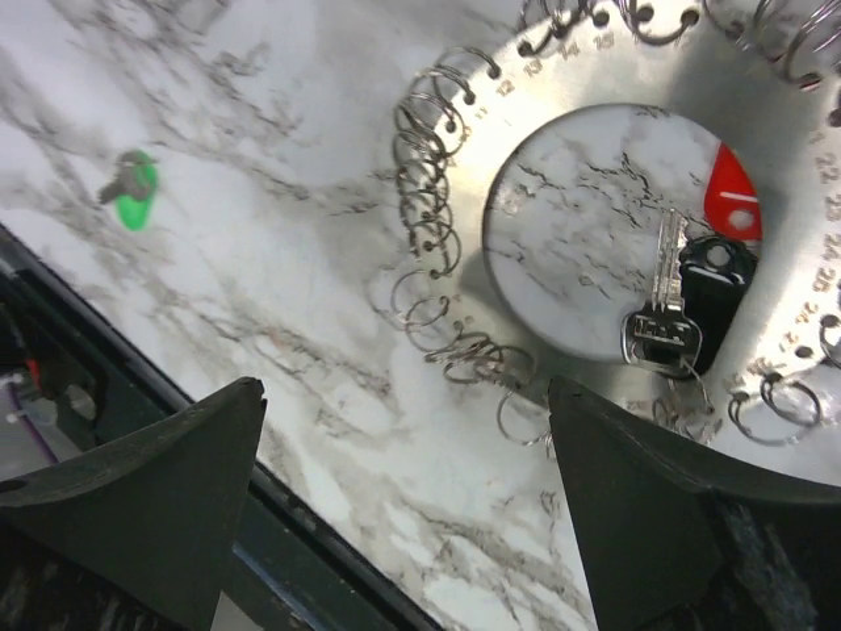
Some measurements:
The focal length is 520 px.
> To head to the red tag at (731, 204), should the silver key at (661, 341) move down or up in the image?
Up
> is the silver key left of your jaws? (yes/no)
No
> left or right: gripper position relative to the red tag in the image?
Left
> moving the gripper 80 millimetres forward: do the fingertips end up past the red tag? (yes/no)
Yes
